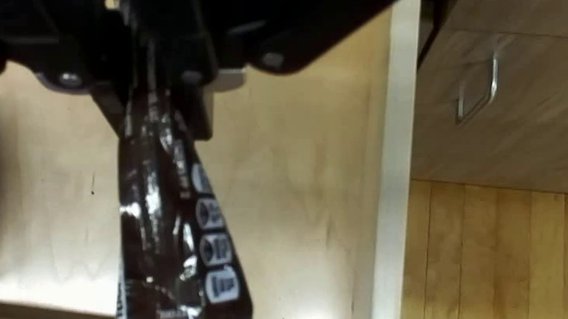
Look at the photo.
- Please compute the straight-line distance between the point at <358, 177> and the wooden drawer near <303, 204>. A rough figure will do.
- 0.04 m
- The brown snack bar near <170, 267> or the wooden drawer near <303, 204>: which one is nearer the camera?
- the brown snack bar
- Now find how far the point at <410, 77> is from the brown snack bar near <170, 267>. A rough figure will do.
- 0.17 m
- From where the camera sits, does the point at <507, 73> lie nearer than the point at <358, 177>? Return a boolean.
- false
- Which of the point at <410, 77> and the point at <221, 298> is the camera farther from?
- the point at <410, 77>
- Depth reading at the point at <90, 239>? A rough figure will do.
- 0.34 m
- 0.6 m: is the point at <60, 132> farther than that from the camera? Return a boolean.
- false
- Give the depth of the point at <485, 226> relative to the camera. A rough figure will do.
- 1.04 m
